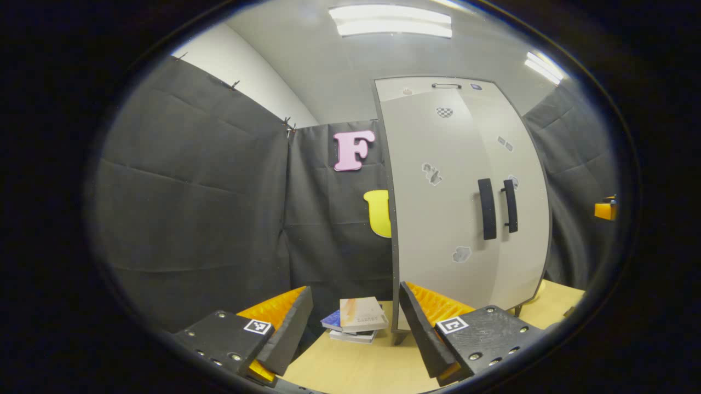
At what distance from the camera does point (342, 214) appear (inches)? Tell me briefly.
Point (342, 214) appears at a camera distance of 43.9 inches.

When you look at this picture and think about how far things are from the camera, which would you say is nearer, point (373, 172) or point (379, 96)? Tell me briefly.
Of point (373, 172) and point (379, 96), the camera is closer to point (379, 96).

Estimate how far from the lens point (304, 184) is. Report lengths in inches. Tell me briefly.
From the lens, point (304, 184) is about 47.0 inches away.

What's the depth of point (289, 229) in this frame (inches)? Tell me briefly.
The range from the camera to point (289, 229) is 42.9 inches.

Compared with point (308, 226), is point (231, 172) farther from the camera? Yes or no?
no

